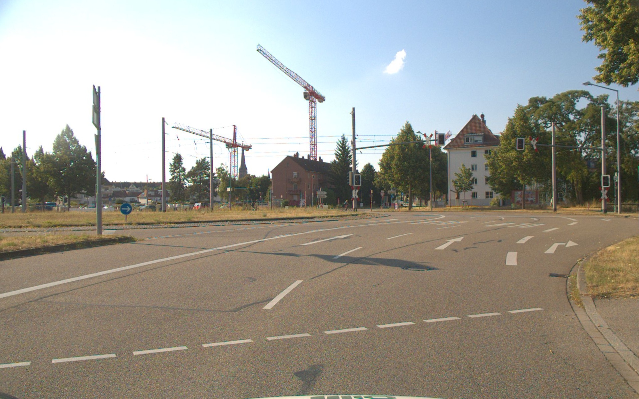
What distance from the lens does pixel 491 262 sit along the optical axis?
12.7 metres

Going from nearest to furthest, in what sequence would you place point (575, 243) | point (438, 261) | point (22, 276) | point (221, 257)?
point (22, 276)
point (438, 261)
point (221, 257)
point (575, 243)

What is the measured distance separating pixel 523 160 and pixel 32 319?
59.6m

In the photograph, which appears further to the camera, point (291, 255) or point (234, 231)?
point (234, 231)

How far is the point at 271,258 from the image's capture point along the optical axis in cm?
1354

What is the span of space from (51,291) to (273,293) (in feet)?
11.8

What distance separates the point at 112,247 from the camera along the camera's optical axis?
53.9ft

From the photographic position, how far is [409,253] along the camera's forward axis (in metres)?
14.7

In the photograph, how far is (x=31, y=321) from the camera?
21.7ft

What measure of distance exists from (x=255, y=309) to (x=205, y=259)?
21.7 ft

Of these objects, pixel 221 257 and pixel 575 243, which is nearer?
pixel 221 257

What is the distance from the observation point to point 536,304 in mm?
7743

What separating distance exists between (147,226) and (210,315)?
21040 mm

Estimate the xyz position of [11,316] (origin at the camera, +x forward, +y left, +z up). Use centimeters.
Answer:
(696, 406, -149)

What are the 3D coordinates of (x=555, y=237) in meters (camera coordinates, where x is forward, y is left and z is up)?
(19.22, -8.25, -1.42)

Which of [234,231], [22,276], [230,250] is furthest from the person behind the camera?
[234,231]

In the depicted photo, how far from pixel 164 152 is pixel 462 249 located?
39.6 metres

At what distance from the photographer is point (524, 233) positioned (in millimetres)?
21305

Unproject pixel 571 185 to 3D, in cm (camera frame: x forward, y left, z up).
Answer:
(7526, -3459, 144)

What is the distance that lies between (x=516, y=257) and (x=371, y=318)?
7896mm

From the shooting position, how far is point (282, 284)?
9.52 m

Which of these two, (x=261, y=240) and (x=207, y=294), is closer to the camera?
(x=207, y=294)

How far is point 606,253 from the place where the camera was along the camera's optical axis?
43.6 ft
